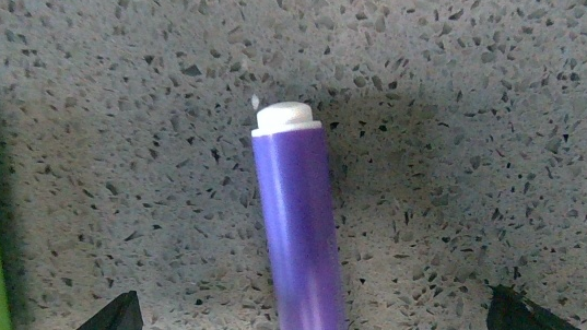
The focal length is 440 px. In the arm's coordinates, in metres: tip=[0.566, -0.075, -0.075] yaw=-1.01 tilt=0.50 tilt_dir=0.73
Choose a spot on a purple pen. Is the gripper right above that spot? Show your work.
Purple pen: at (307, 295)
Spot straight below the gripper: (306, 305)
Offset right in the picture ~ 0.000 m
Offset up in the picture ~ 0.004 m
Picture right, in the arm's axes = (cos(yaw), sin(yaw)) = (cos(-1.01), sin(-1.01)) = (0.532, -0.847)
Picture up, in the arm's axes = (-sin(yaw), cos(yaw)) = (0.847, 0.532)
Move = offset right * picture right + offset up * picture up = 0.000 * (0.532, -0.847) + 0.004 * (0.847, 0.532) = (0.003, 0.002) m
Target = tip + move = (0.566, -0.075) + (0.003, 0.002) = (0.569, -0.073) m
Length of the move = sqrt(0.003**2 + 0.002**2) = 0.004 m
Lined up (within 0.02 m)? 0.004 < 0.02, so yes
